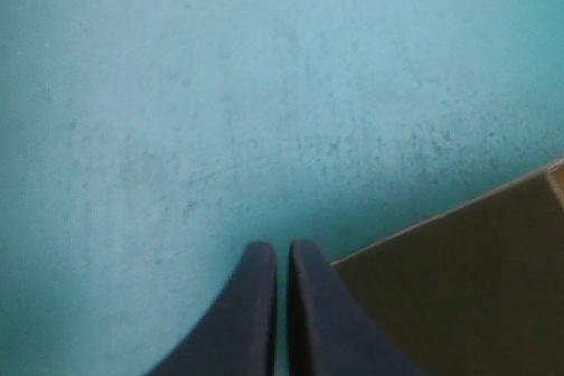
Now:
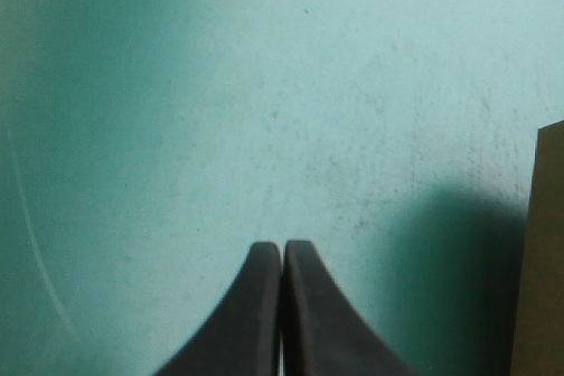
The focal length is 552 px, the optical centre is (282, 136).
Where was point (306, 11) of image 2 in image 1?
out of view
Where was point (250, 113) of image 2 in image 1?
[45, 136]
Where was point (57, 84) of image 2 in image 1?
out of view
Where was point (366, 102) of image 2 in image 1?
[169, 77]
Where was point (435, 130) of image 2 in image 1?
[245, 82]
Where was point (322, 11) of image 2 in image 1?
out of view
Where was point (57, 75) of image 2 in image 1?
out of view
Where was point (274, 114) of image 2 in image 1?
[73, 127]
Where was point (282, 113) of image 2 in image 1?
[81, 123]
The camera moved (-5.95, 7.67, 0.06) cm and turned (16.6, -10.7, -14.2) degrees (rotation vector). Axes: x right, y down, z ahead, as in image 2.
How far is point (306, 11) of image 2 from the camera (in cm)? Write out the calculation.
Same point in image 1: out of view, so can't triangulate
Depth ≈ 35.9 cm
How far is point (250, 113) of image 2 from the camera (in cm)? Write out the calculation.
Same point in image 1: (45, 136)
Lens distortion: small
Corrected for the turn = (45, 136) rotated by (-16.6, 10.7, 14.2) degrees = (142, 249)
Parallax in y = 249 - 113 = 136 px
Pixels from centre = 249 - 136 = 113 px
Depth = (focal length * move down - pixels from centre * move ahead) / parallax = (552 * 7.67 - 113 * 0.06) / 136 = (4233.84 - 6.78) / 136 = 4227.06 / 136 = 31.1 cm
